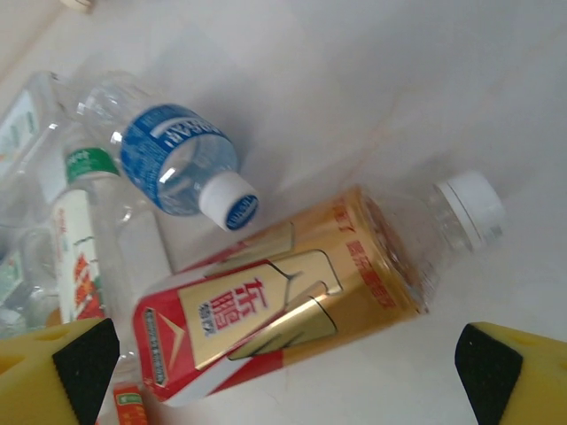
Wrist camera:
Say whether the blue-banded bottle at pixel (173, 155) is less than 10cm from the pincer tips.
nope

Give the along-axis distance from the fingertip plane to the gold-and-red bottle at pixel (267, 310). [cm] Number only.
4.3

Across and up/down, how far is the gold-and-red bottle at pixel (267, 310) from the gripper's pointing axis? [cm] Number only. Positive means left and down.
(0.8, 3.0)

